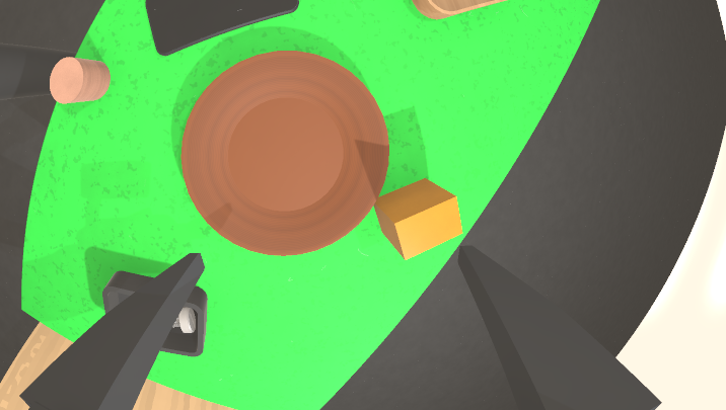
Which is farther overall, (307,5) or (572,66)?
(572,66)

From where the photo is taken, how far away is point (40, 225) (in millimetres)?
233

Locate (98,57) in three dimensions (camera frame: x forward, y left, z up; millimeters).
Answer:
(209, 257, 146)

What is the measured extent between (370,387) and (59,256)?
4.843 feet

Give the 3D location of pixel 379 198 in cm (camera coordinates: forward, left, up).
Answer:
(34.2, -1.8, 0.7)

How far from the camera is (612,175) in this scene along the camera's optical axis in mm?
1439

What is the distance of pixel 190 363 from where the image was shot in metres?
0.351

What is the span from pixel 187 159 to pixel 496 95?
1.140 ft

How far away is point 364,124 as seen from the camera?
0.300 m

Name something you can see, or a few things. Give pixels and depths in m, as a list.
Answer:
- plate (285,153): 0.298 m
- block (418,217): 0.291 m
- cylinder (79,80): 0.172 m
- bolt (186,320): 0.297 m
- phone (218,3): 0.226 m

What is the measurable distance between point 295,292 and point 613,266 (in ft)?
8.001

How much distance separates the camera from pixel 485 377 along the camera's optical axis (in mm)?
1691

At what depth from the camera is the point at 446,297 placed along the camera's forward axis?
1308mm

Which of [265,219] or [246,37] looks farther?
[265,219]

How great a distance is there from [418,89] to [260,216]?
211 mm

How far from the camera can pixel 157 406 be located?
1.313 feet

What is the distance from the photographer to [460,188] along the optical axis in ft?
1.231
